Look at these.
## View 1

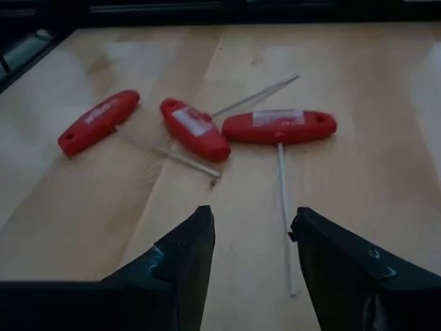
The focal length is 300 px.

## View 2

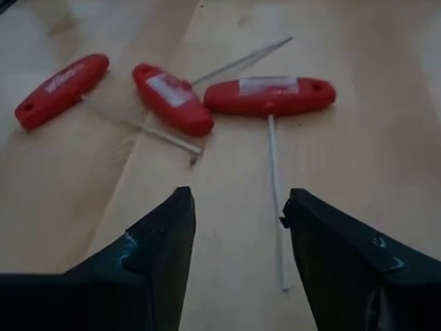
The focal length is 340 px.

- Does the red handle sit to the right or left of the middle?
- Left.
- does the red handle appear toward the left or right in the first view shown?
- Left.
